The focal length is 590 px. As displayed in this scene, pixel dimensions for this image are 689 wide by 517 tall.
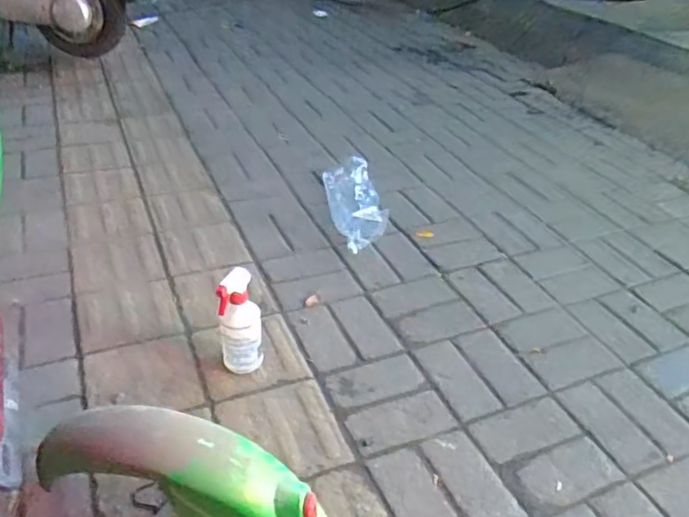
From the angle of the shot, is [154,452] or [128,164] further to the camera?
[128,164]

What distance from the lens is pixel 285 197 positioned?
5.474 feet

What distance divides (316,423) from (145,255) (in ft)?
2.09

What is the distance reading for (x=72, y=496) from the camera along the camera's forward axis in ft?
2.84

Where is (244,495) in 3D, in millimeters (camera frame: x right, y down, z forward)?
(-125, 296, 734)

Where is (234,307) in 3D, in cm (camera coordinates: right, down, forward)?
(-18.9, 8.3, 100.5)

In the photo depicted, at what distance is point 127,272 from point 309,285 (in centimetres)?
41.5

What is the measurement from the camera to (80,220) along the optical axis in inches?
59.25

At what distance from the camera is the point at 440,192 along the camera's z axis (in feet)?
5.68

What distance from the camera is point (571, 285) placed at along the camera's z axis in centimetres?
140.0

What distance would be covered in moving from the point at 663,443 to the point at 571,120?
5.512ft

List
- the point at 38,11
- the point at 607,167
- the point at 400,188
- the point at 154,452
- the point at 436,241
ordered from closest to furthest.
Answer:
the point at 154,452 → the point at 436,241 → the point at 400,188 → the point at 607,167 → the point at 38,11

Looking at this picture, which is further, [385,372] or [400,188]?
[400,188]

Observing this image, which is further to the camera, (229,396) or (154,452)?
(229,396)

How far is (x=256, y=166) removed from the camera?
179.1cm

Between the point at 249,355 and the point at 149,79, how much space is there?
5.839 ft

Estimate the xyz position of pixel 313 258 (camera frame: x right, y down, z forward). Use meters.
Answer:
(-0.076, 0.001, 1.438)

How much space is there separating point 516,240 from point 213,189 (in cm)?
84.9

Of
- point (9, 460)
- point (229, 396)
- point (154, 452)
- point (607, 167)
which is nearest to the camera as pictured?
point (9, 460)

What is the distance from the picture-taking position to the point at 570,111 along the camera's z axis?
2459 millimetres

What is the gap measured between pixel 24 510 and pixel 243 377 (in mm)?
389

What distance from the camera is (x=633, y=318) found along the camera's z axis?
1.32m

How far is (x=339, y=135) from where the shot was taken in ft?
6.81
